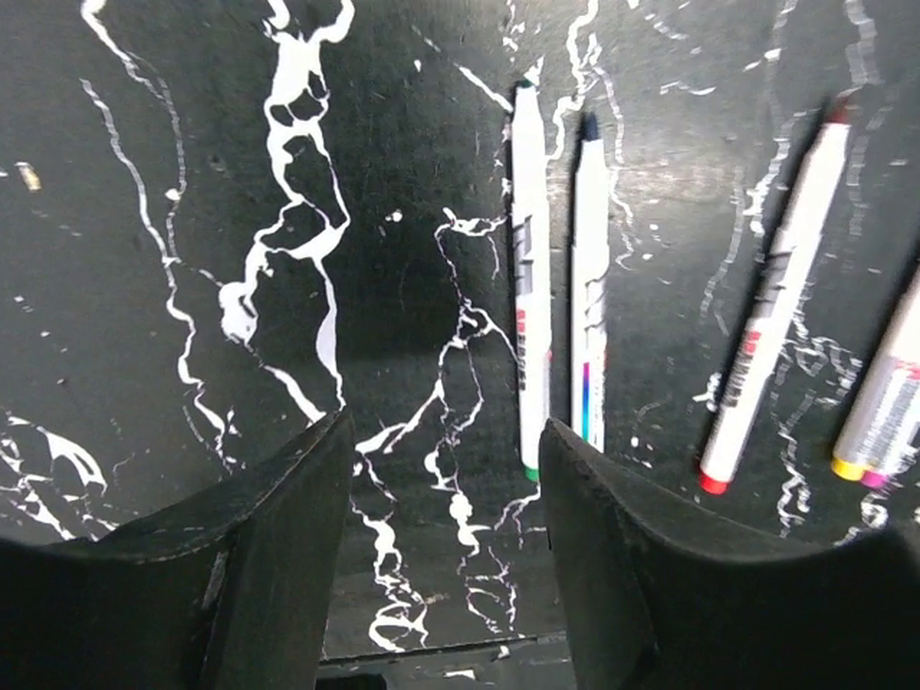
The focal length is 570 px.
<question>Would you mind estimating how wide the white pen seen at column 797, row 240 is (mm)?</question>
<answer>11 mm</answer>
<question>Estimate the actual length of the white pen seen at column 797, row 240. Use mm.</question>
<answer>133 mm</answer>
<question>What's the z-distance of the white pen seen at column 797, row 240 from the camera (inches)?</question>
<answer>6.3 in</answer>
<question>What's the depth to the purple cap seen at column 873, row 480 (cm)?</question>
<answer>20.9 cm</answer>
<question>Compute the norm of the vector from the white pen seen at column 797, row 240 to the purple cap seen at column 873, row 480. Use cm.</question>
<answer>11.2 cm</answer>
